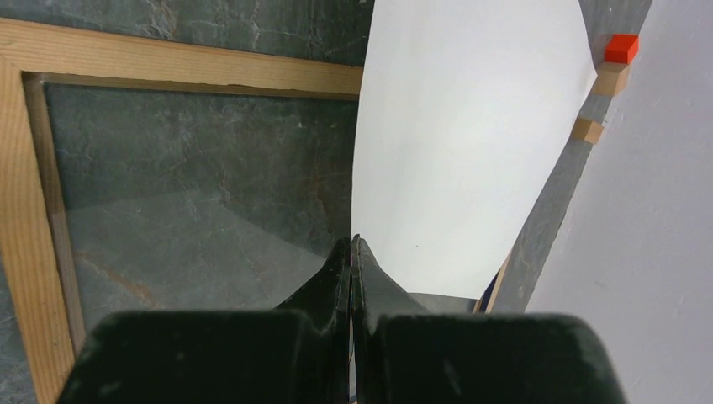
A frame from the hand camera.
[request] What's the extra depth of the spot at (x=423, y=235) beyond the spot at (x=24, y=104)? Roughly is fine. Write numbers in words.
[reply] nineteen centimetres
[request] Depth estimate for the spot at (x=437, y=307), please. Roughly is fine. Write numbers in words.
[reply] forty-one centimetres
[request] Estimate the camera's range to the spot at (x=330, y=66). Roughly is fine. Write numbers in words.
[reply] nineteen centimetres
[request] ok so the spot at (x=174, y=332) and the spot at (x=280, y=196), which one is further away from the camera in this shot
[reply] the spot at (x=280, y=196)
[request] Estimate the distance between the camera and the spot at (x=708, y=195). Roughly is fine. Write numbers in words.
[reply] forty-seven centimetres
